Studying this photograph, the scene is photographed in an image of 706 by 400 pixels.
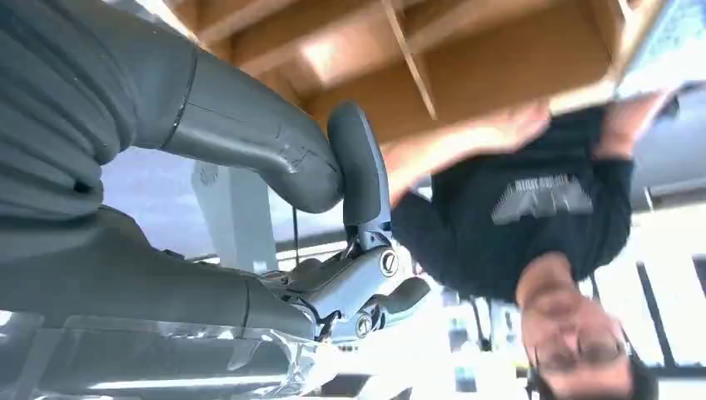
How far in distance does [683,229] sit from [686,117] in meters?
0.67

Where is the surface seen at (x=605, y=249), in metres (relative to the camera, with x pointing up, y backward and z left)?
(-0.102, -0.776, -0.548)

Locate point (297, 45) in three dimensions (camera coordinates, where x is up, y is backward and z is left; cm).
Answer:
(8.4, -19.1, 3.0)

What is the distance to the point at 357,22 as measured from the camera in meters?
0.18

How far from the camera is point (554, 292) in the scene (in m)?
0.69

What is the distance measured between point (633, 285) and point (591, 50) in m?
4.04

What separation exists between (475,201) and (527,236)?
0.441 ft

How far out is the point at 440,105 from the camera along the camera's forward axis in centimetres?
22.8

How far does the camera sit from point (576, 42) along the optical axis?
0.20 meters

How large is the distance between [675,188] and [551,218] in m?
1.99

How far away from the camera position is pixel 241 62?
8.16 inches

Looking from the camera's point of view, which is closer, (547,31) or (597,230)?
(547,31)

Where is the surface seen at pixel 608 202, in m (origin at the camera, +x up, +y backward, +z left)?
(0.001, -0.790, -0.564)

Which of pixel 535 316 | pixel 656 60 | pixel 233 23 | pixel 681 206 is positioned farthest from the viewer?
pixel 681 206

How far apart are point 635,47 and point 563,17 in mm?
279

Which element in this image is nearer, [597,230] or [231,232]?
[597,230]

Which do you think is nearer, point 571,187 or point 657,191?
point 571,187

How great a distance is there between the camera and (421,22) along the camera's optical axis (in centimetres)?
18.4

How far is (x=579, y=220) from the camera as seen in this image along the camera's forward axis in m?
0.77

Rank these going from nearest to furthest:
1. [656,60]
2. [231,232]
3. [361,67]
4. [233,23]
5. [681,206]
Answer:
1. [233,23]
2. [361,67]
3. [656,60]
4. [231,232]
5. [681,206]

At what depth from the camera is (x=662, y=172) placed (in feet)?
6.97

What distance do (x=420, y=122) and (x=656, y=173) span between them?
8.530 feet

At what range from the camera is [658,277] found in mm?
3267
